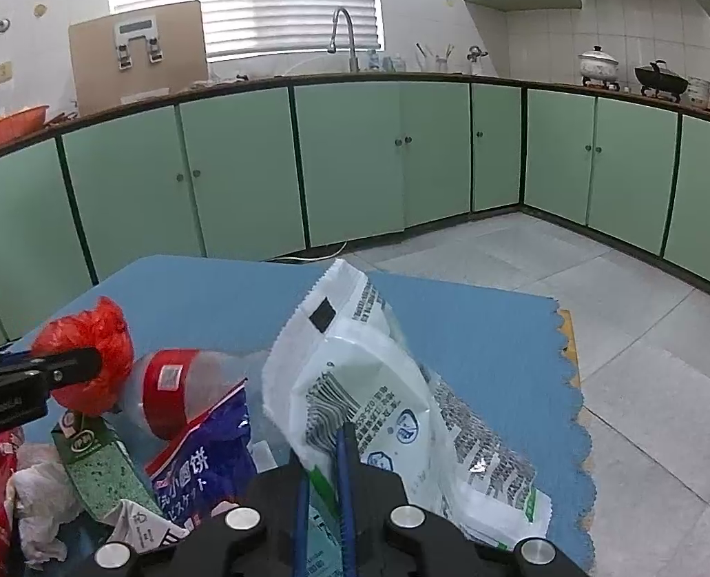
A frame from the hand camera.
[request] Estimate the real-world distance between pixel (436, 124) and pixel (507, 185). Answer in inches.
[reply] Approximately 25.6 in.
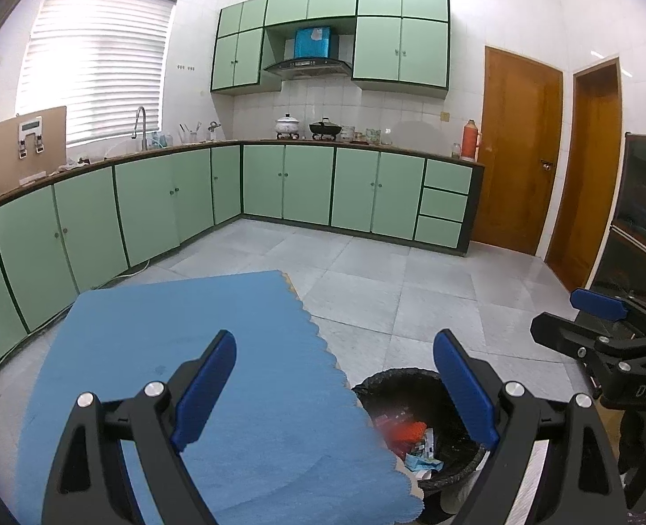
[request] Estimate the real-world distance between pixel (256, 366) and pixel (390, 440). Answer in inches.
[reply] Approximately 18.8 in.
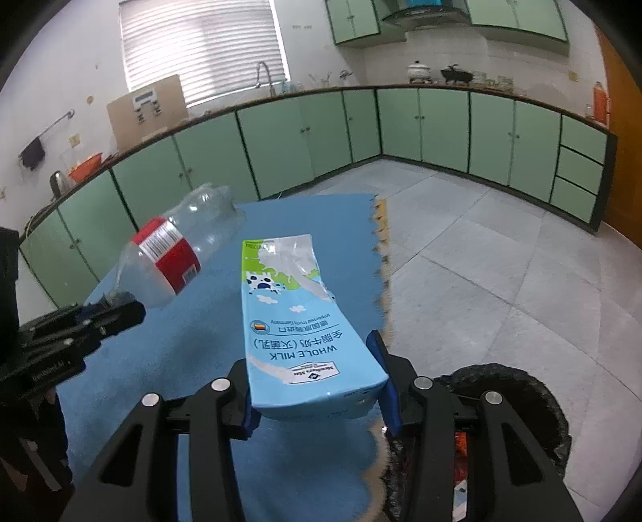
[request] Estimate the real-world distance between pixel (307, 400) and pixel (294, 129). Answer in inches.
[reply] Approximately 73.8 in.
